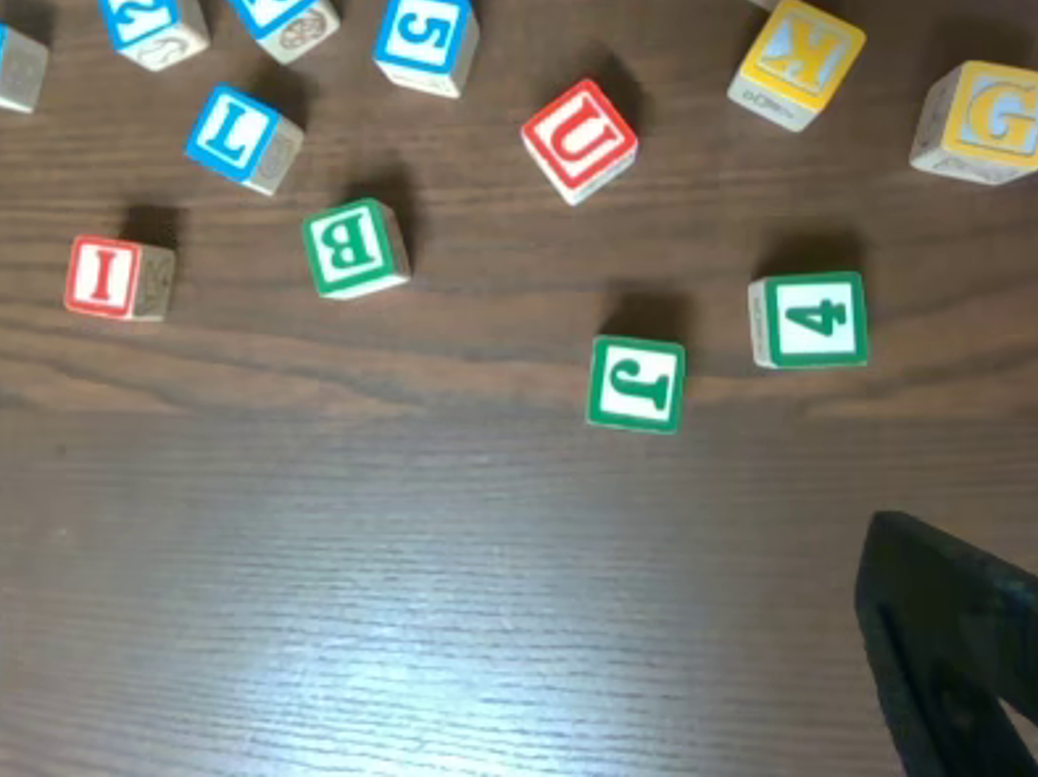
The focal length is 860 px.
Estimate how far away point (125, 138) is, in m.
0.370
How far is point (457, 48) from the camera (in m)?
0.308
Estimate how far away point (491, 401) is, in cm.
32.9
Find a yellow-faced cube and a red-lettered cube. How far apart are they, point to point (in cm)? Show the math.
Yellow-faced cube: pixel (804, 53), depth ≈ 28.2 cm
Red-lettered cube: pixel (580, 140), depth ≈ 29.6 cm
Difference across the image ≈ 7.6 cm
Depth difference = 29.6 - 28.2 = 1.4 cm
Total distance = √(difference across the image² + depth difference²) = √(7.6² + 1.4²) = 7.7 cm
